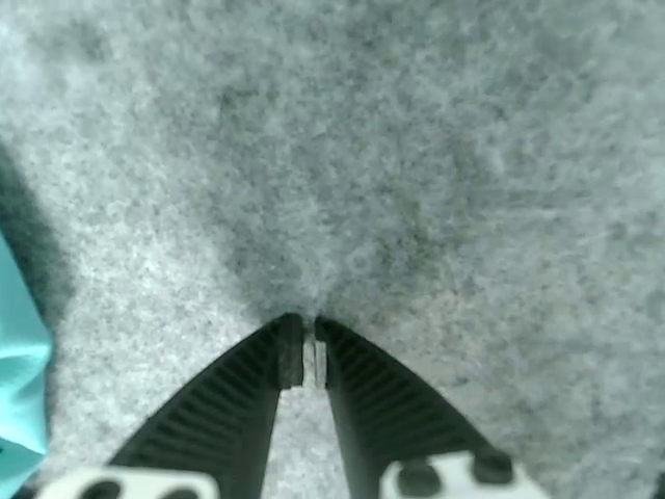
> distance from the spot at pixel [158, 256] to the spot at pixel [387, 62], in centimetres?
8.2 centimetres
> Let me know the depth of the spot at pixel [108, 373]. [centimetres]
15.1 centimetres
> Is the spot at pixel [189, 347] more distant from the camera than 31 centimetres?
nope
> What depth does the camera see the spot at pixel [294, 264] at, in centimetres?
13.9 centimetres
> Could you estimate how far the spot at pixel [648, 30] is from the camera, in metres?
0.117 metres
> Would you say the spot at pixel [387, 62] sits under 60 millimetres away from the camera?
nope
